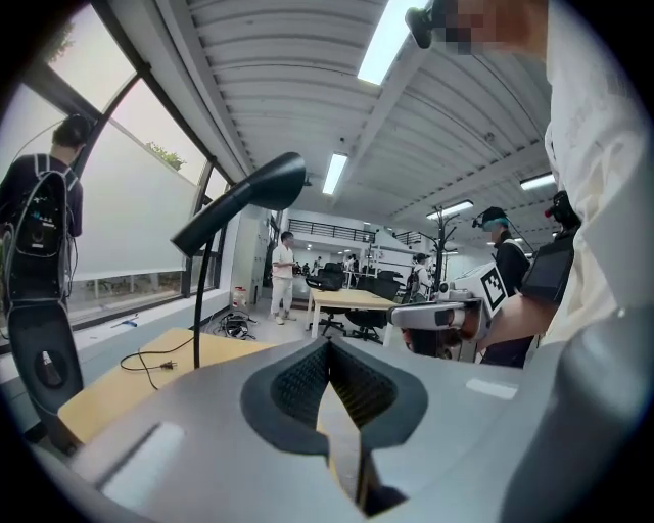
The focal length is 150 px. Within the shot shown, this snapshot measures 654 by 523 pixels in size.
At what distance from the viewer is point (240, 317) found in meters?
2.224

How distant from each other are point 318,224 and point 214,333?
4.070 m

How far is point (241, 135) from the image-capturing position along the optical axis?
5.882 feet

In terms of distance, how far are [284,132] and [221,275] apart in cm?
276.4

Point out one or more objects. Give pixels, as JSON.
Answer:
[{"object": "lamp", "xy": [242, 205]}]

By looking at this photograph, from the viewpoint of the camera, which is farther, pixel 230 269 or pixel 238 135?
pixel 230 269

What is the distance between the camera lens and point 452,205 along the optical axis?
2.509 m

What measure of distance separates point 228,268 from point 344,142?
3004mm

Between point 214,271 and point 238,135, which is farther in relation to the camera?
point 214,271

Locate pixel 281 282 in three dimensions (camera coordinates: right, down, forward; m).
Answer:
(-0.753, 0.369, 2.498)

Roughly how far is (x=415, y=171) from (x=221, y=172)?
135.65 inches

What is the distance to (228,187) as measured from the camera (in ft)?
8.893

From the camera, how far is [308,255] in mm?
5016

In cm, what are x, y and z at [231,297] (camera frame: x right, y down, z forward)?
(-188.9, 74.4, 273.7)

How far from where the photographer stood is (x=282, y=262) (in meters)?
2.476

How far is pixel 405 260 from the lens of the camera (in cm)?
433.7

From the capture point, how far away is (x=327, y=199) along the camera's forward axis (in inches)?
164.12

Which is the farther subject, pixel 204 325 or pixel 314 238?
pixel 314 238
